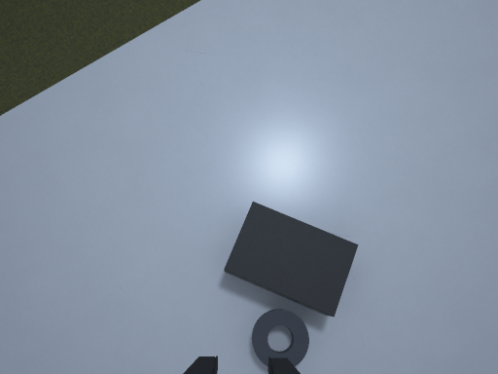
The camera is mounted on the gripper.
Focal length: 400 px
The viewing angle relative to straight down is 16 degrees.
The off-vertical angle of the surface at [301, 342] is 90 degrees.
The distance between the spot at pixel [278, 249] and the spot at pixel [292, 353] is 12.5 cm.
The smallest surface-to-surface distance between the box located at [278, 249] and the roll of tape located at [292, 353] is 1.3 cm.
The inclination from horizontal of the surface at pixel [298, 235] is 0 degrees.
